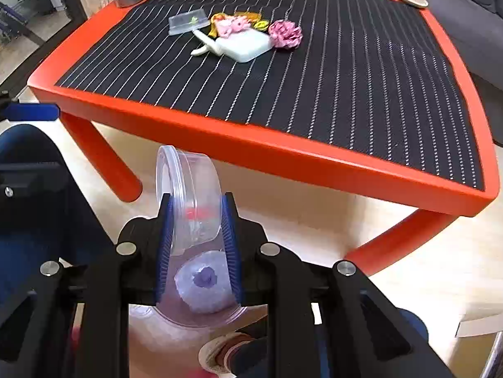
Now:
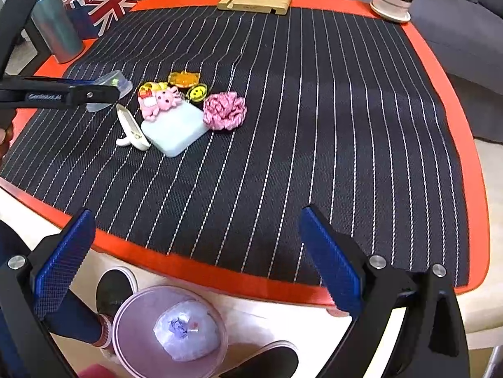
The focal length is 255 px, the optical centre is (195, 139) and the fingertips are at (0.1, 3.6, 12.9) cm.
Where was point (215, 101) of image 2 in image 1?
[280, 24]
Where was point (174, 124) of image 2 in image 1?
[244, 41]
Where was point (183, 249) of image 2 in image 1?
[259, 121]
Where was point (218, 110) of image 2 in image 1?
[282, 31]
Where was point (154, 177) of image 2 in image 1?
[228, 75]
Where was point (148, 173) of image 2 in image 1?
[222, 74]
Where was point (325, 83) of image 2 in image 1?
[358, 34]
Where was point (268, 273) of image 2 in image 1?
[330, 141]
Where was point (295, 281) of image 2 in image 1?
[351, 149]
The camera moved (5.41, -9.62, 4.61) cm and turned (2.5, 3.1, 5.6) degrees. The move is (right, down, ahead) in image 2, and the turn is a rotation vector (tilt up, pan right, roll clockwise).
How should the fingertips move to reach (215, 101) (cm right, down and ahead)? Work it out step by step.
Same point in image 1: (280, 24)
Lens distortion: too large to triangulate
Depth ≈ 23.6 cm
Right of the camera = (x - centre x) × depth / focal length = (215 - 195) × 23.6 / 255 = 1.9 cm
Down from the camera = (y - centre y) × depth / focal length = (101 - 139) × 23.6 / 255 = -3.5 cm
From the fingertips = (right, down, depth) - fingertips = (1.9, -3.5, 23.6) - (0.1, 3.6, 12.9) = (1.8, -7.1, 10.7) cm
Between the fingers? no
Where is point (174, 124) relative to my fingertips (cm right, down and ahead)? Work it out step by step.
Same point in image 1: (244, 41)
Lens distortion: too large to triangulate
Depth ≈ 25.2 cm
Right of the camera = (x - centre x) × depth / focal length = (174 - 195) × 25.2 / 255 = -2.1 cm
Down from the camera = (y - centre y) × depth / focal length = (124 - 139) × 25.2 / 255 = -1.5 cm
From the fingertips = (right, down, depth) - fingertips = (-2.1, -1.5, 25.2) - (0.1, 3.6, 12.9) = (-2.2, -5.1, 12.3) cm
Between the fingers? no
